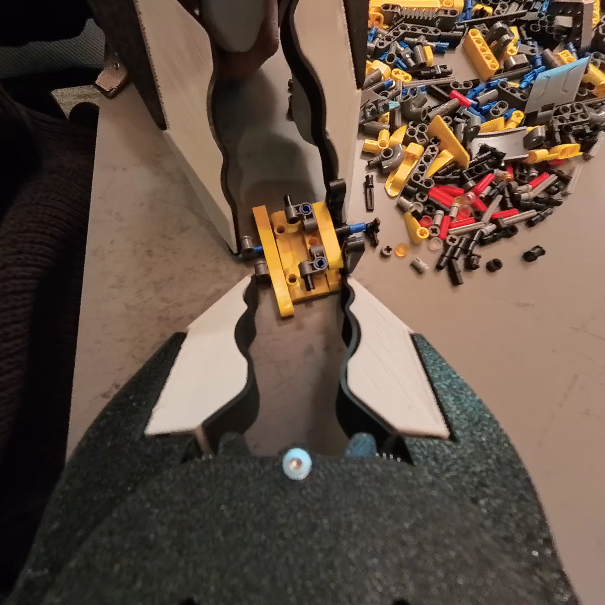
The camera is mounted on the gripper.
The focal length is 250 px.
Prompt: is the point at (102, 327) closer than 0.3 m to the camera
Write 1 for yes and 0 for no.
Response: 1

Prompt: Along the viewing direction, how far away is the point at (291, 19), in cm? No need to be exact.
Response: Looking through the camera, the point at (291, 19) is about 10 cm away.

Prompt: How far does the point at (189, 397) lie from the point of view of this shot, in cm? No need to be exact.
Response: Looking through the camera, the point at (189, 397) is about 7 cm away.

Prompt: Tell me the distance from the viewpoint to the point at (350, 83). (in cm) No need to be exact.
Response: From where the picture was taken, the point at (350, 83) is about 12 cm away.

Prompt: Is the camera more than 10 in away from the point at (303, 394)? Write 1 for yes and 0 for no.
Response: 0

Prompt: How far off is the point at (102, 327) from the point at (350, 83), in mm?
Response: Straight-line distance, the point at (350, 83) to the point at (102, 327): 185 mm.

